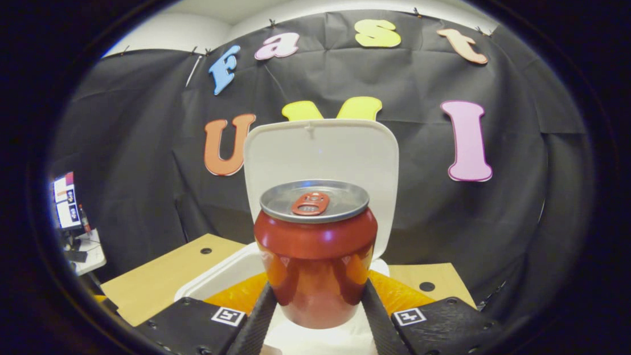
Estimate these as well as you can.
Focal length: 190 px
Operator: How far into the scene is the spot at (344, 178), counting from the camera? Reply in plain English.
Robot: Approximately 20 centimetres.
Operator: Range to the spot at (460, 265)? Reply in plain English.
Robot: Looks like 44 centimetres.
Operator: Check whether the distance from the camera to the spot at (309, 156) is below 9 centimetres.
Robot: No
Operator: Is it more than 50 centimetres from the camera to the spot at (336, 142)?
Robot: No
Operator: The spot at (195, 140) is how far from the camera? Reply in plain English.
Robot: About 78 centimetres.
Operator: the depth at the spot at (224, 118)? Reply in plain English.
Robot: About 74 centimetres.
